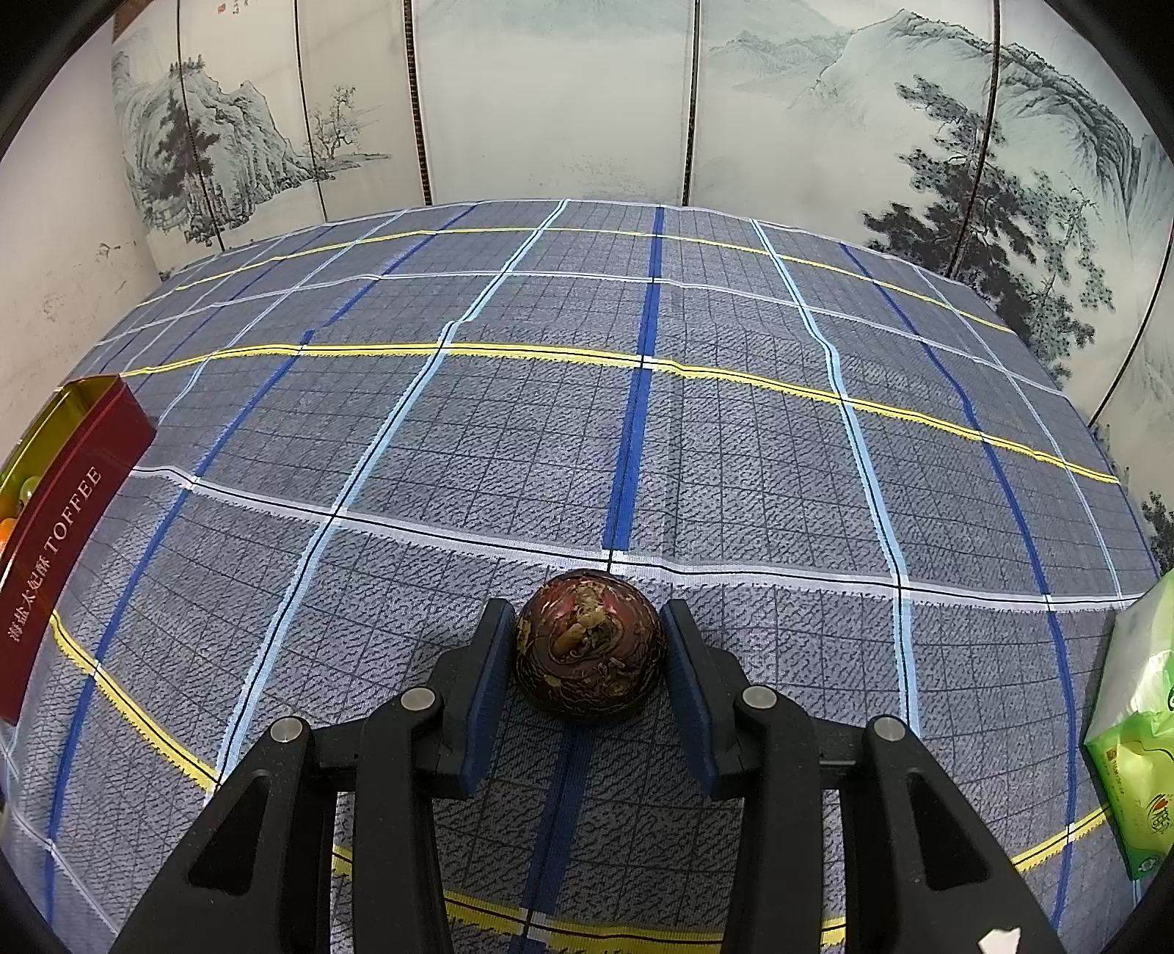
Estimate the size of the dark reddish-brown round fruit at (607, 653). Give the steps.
Physical size ≈ 3.6 cm
Endpoints: (517, 623), (658, 670)
Size in pixels = √((658 - 517)² + (670 - 623)²) = 149 px
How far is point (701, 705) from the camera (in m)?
0.076
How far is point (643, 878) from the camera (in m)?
0.080
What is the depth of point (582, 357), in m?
0.212
